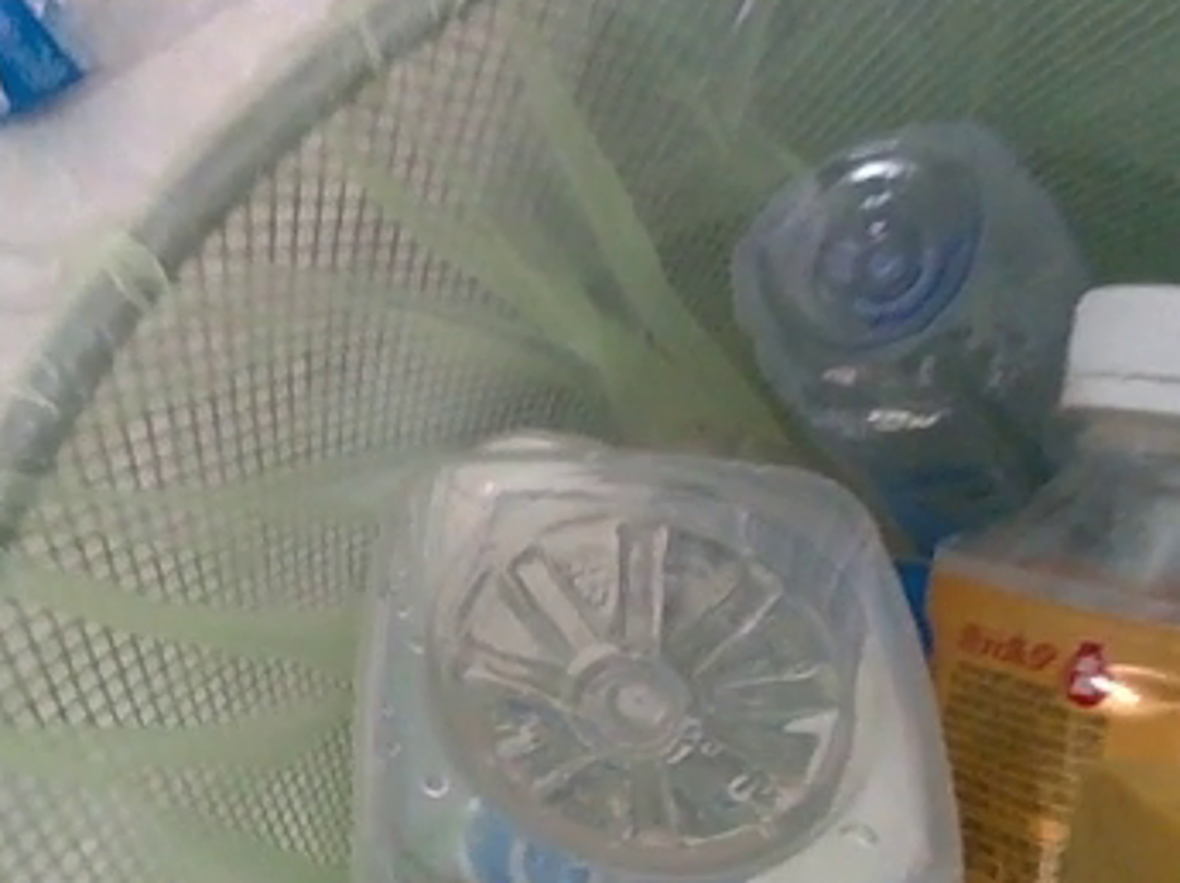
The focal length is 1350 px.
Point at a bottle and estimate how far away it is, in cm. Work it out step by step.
Location: (911, 278)
Edge pixels: (814, 174), (1050, 467)
Apparent size = √((1050 − 814)² + (467 − 174)²) = 376 px
Actual size ≈ 5.6 cm
Depth = focal length × actual size / apparent size = 1350 × 5.6 / 376 = 20.1 cm
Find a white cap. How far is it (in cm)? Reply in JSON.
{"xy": [1174, 350], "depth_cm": 18.1}
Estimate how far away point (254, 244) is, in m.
0.163
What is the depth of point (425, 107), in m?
0.167
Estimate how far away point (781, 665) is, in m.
0.148
